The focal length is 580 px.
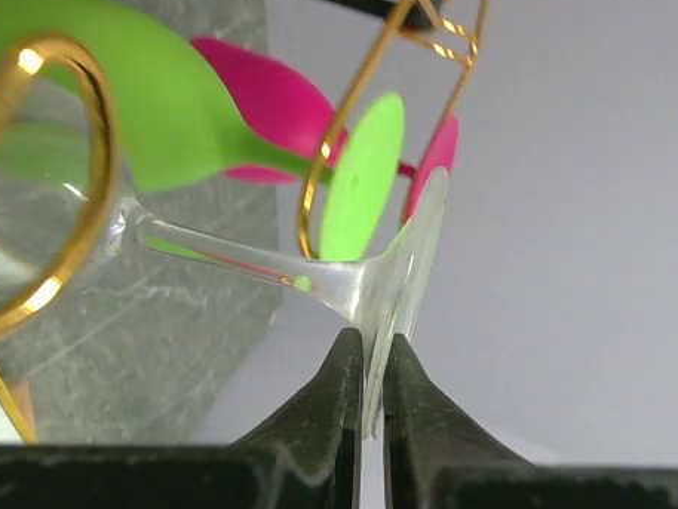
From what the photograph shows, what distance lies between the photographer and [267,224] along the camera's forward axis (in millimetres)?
920

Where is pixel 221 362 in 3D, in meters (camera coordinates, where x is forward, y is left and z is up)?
(0.972, 0.192, -0.179)

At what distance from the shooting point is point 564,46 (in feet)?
1.771

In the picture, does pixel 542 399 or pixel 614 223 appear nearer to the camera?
pixel 614 223

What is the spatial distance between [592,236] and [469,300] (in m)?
0.231

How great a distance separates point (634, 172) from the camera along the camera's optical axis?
0.588 meters

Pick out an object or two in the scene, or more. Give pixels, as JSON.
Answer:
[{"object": "gold curl", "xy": [86, 107]}, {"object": "stem", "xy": [227, 255]}]

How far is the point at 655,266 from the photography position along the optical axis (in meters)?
0.651

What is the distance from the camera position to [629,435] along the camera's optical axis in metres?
0.880

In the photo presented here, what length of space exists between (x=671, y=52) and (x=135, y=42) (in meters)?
0.468

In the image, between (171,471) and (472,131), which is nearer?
(171,471)

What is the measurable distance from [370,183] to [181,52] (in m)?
0.091

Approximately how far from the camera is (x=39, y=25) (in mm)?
226

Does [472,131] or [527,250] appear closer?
[472,131]

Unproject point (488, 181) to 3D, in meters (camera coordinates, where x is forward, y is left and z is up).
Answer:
(0.690, -0.181, 0.087)

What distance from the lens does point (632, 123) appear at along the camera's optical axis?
21.85 inches

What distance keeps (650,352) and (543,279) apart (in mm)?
176

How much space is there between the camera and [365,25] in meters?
0.633
